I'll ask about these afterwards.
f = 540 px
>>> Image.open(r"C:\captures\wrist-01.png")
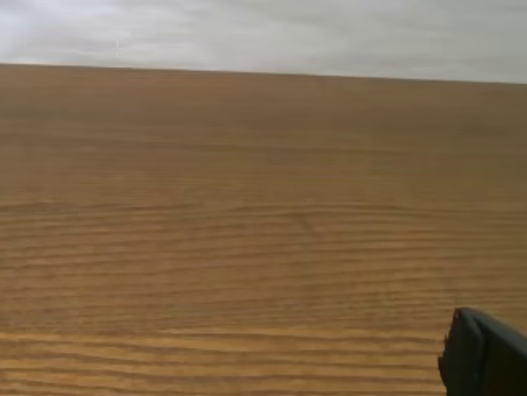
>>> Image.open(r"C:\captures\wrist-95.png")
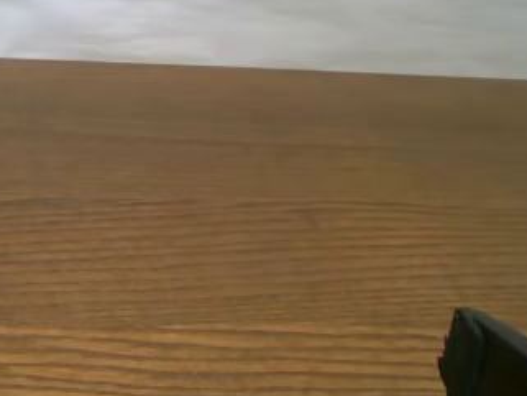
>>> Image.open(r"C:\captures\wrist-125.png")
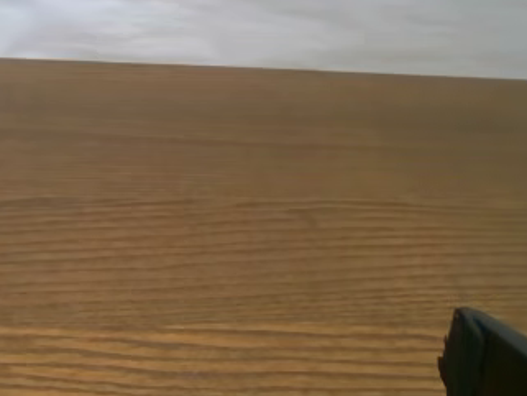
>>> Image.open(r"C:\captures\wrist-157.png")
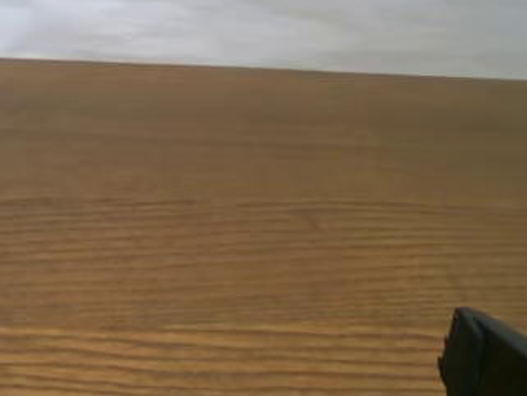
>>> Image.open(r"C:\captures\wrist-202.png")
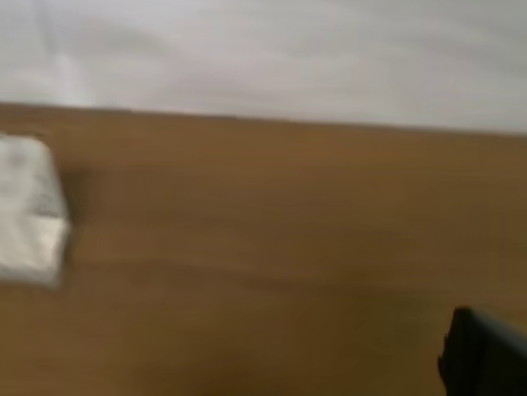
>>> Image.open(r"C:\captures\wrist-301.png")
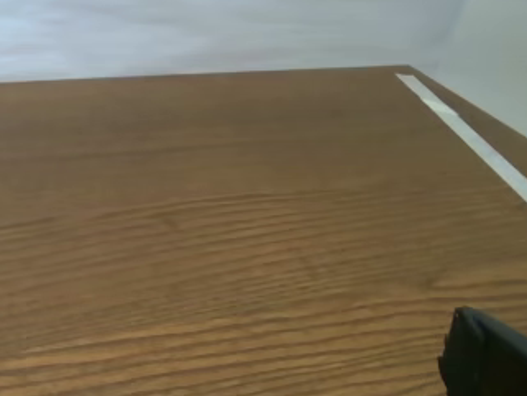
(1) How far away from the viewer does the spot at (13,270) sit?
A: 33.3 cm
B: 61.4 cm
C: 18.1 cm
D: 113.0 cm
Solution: A
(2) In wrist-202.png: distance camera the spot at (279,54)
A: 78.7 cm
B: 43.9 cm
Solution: B
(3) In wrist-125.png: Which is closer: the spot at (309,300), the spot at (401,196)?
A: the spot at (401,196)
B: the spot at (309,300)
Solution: B
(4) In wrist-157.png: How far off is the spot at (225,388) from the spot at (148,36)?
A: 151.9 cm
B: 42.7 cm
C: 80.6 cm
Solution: B
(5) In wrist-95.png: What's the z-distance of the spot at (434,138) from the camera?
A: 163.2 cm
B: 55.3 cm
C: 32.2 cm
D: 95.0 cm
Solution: B
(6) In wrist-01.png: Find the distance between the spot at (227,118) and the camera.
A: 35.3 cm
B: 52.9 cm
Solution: B
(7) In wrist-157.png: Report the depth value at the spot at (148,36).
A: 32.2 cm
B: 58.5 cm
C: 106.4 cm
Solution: B
